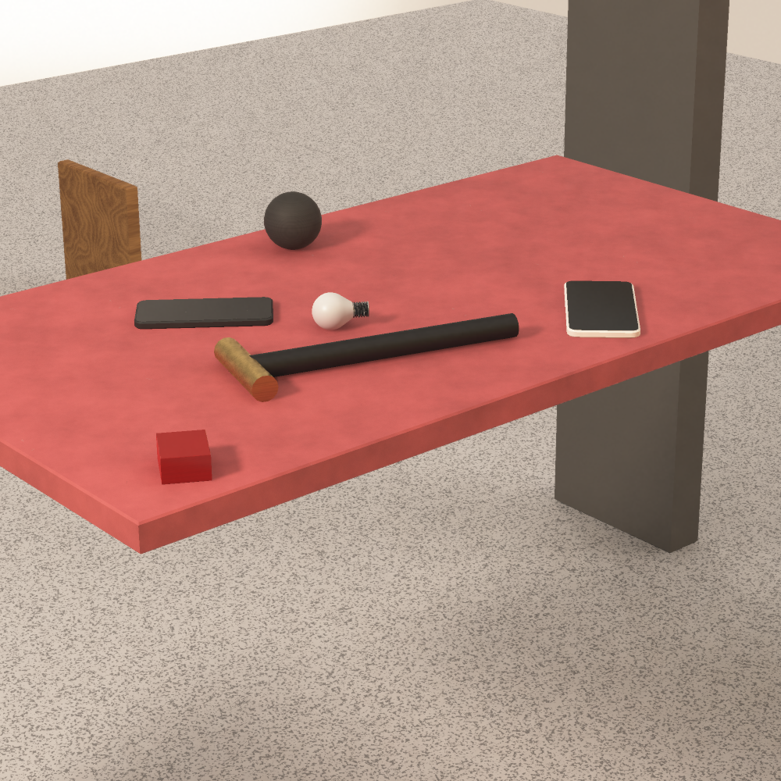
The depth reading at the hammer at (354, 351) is 1.9 metres.
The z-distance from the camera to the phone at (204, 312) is 2.1 metres.
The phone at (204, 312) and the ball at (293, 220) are 0.2 metres apart.
